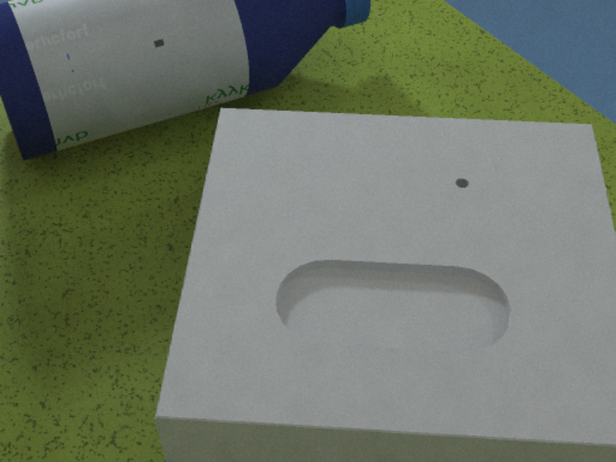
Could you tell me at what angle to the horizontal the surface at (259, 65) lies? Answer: 89 deg
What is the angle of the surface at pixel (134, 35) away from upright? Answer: 47 deg
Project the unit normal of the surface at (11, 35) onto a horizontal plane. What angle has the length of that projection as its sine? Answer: 20 deg
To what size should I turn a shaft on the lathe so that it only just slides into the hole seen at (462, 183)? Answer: 0.2 in
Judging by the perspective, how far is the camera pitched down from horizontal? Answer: 48 deg
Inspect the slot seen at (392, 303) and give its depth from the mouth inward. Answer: 0.2 in
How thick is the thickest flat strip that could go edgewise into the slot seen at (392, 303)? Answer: 1.4 in
